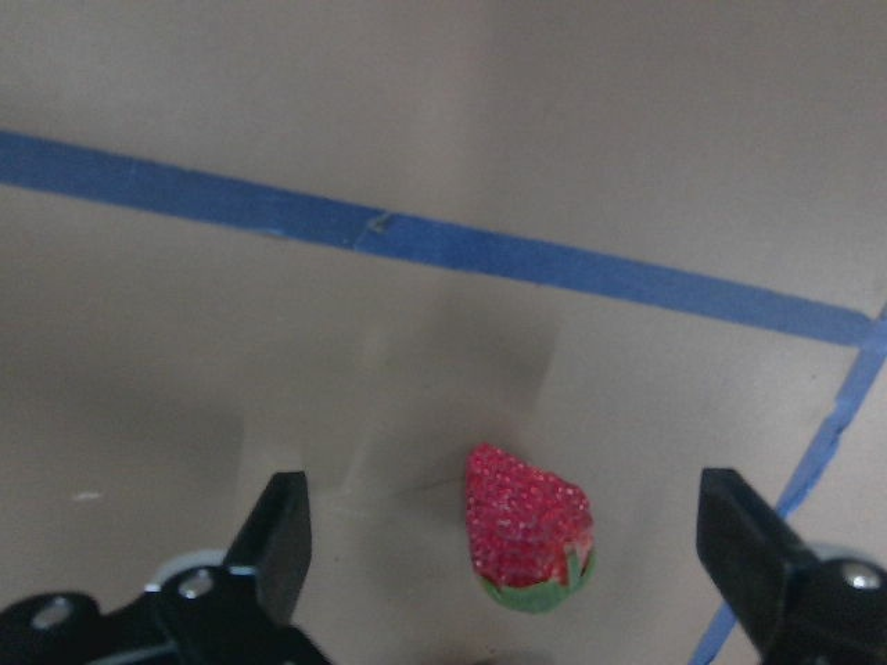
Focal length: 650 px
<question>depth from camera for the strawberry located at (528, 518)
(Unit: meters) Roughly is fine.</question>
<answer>0.14 meters</answer>
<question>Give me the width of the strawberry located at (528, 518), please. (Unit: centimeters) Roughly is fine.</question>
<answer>3 centimeters</answer>
